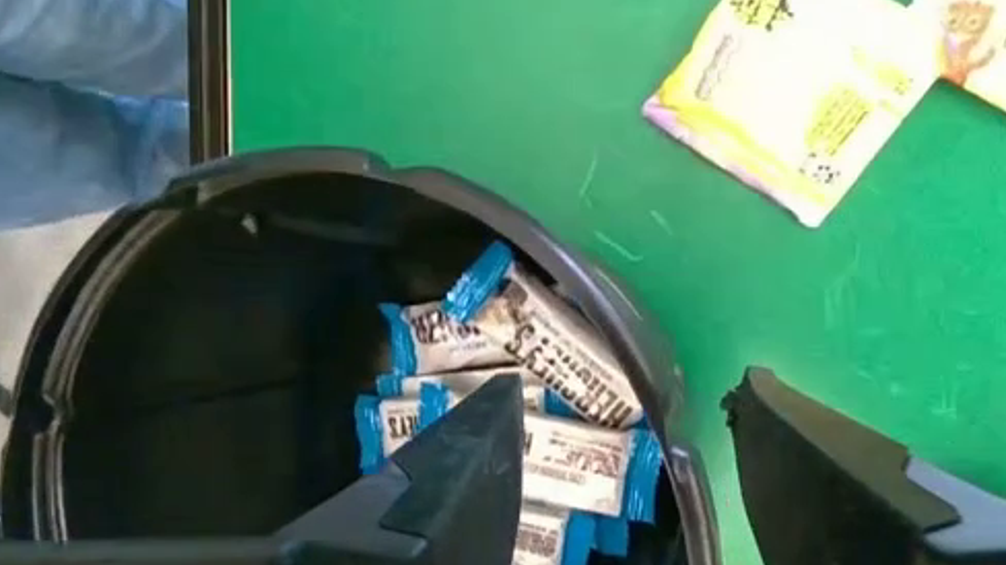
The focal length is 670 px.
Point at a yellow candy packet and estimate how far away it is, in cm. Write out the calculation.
Pixel: (796, 85)
Opposite edges: (709, 15), (887, 138)
Span in the image = sqrt((887 - 709)**2 + (138 - 15)**2) = 216 px
Real span ~ 7.7 cm
Depth = focal length * real span / span in the image = 670 * 7.7 / 216 = 23.9 cm
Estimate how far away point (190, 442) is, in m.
0.222
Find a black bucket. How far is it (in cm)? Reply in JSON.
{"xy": [205, 355], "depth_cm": 21.7}
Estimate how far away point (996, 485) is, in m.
0.230
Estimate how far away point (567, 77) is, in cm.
26.3
